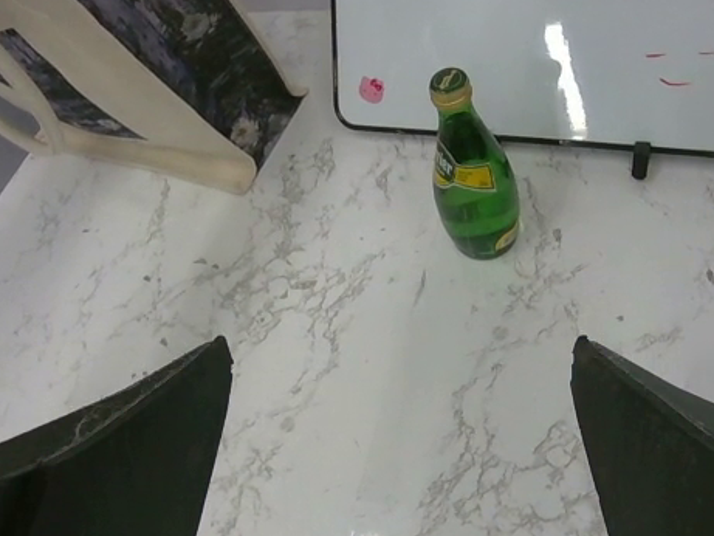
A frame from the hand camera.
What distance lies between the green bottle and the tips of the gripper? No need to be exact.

33 cm.

